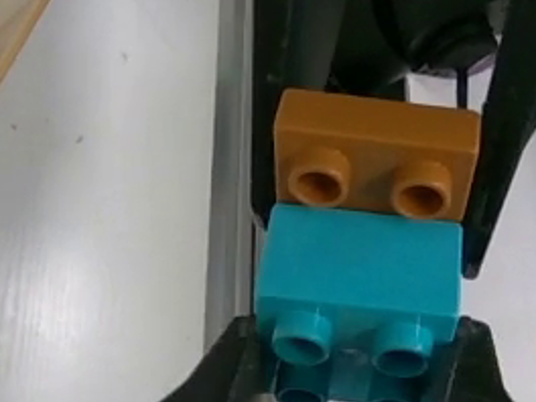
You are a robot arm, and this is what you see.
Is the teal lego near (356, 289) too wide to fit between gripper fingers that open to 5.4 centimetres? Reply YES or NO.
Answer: NO
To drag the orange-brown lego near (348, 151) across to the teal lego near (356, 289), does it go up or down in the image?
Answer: down
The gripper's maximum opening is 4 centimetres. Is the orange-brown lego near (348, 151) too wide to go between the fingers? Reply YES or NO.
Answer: NO
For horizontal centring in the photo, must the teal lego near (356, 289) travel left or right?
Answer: left
